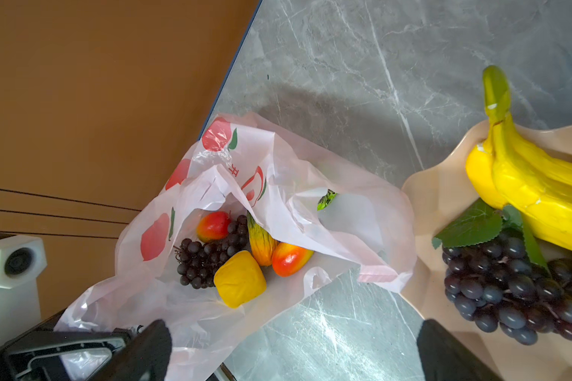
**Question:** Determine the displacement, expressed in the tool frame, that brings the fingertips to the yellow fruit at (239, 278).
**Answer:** Go 9.1 cm left, 19.5 cm down and 22.4 cm forward.

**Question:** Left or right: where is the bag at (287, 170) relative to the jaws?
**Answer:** From what I can see, left.

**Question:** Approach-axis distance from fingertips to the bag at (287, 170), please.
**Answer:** 18.2 cm more.

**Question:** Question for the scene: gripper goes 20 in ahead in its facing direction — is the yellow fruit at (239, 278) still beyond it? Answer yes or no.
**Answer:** no

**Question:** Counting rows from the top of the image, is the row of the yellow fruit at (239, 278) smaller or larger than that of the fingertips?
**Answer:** The row number is smaller for the yellow fruit at (239, 278).

